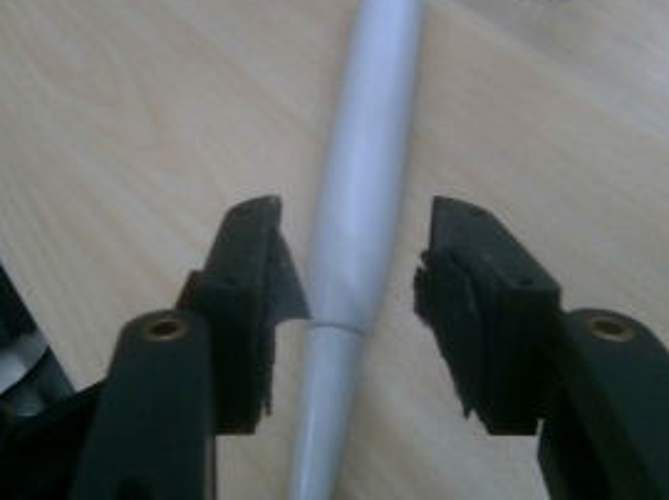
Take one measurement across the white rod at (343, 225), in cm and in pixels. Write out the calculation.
Real size ≈ 2.4 cm
Opposite edges: (315, 220), (393, 235)
Size in the image = √((393 - 315)² + (235 - 220)²) = 79 px
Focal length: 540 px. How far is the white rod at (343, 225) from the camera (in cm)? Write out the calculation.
Distance from the camera = focal length × real size / size in the image = 540 × 2.4 / 79 = 16.4 cm
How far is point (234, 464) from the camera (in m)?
0.14
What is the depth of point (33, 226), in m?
0.18
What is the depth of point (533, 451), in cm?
13.5
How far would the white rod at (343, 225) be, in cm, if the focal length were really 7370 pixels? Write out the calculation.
Distance from the camera = focal length × real size / size in the image = 7370 × 2.4 / 79 = 223.9 cm
